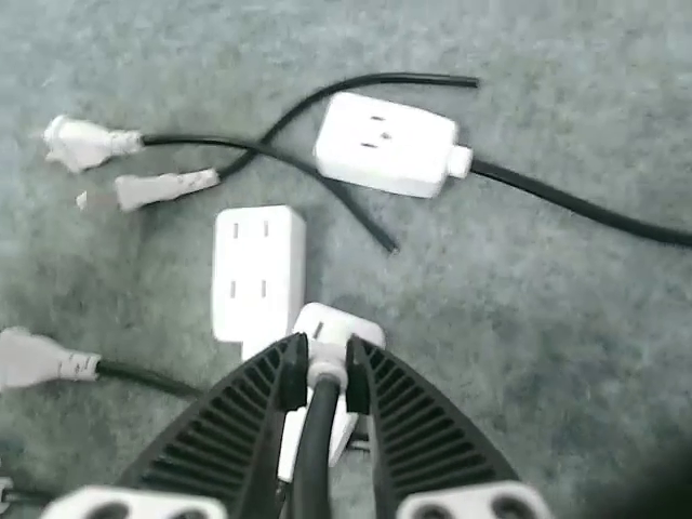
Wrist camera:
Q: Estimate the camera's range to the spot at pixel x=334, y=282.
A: 7.6 inches
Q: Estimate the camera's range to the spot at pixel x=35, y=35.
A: 9.9 inches
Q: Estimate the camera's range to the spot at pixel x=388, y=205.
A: 7.8 inches
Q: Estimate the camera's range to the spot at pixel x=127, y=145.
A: 8.3 inches
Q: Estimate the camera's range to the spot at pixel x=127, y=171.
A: 8.7 inches
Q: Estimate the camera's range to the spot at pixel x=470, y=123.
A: 7.9 inches
